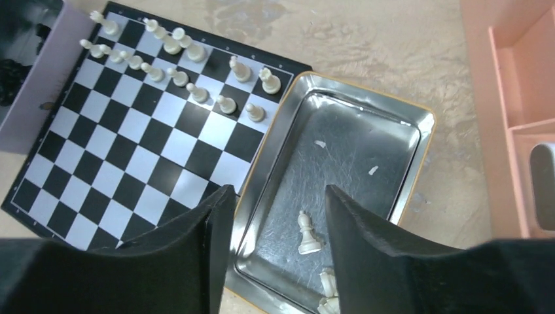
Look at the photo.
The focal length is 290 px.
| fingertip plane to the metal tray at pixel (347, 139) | 10.1 cm |
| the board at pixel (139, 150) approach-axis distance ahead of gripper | 11.6 cm |
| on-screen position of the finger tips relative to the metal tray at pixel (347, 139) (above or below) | below |
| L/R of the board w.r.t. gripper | left |
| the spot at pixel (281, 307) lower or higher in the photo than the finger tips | lower |
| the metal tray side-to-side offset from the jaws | 6.2 cm right |
